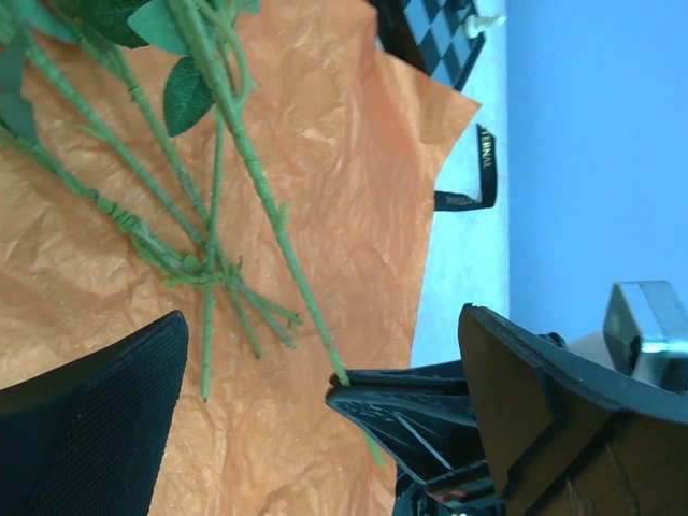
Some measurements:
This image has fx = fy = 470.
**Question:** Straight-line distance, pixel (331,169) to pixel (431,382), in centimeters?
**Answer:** 19

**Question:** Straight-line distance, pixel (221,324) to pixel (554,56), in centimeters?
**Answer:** 73

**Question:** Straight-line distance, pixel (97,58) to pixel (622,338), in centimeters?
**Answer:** 29

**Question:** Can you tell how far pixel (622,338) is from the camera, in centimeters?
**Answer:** 21

